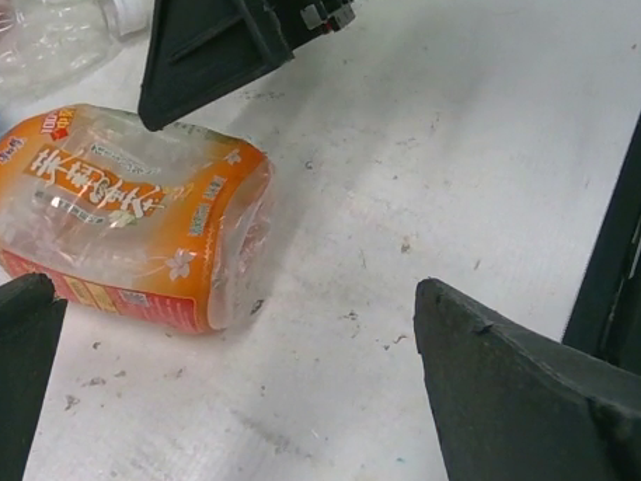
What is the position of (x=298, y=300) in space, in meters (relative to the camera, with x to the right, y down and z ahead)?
(-0.014, 0.034, 0.351)

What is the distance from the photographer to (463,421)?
11.8cm

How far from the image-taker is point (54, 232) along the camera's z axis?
0.946 ft

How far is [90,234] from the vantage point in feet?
0.941

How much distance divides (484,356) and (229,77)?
18.4 cm

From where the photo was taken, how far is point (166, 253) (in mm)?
282

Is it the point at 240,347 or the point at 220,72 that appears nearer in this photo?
the point at 220,72

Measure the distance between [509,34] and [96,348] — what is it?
367mm

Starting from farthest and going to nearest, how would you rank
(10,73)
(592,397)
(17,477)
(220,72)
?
1. (10,73)
2. (220,72)
3. (17,477)
4. (592,397)

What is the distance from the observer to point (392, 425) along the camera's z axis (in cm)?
32.3

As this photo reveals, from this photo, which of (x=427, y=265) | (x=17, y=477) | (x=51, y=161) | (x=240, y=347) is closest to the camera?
(x=17, y=477)

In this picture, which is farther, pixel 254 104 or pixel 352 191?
pixel 254 104

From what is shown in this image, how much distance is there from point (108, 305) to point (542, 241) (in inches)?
10.04

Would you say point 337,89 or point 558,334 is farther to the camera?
point 337,89

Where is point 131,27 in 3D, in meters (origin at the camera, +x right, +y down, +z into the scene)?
(-0.139, -0.156, 0.427)

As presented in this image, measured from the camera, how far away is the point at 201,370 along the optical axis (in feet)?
1.073

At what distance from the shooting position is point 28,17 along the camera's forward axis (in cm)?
39.5

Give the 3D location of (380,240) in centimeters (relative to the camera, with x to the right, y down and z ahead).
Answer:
(3.5, 0.0, 37.4)

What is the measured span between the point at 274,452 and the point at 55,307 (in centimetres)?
19.7

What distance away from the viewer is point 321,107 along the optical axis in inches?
16.49

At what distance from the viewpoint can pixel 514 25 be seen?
46.8 centimetres

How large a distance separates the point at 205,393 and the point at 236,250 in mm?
81

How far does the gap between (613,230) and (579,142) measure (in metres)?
0.066
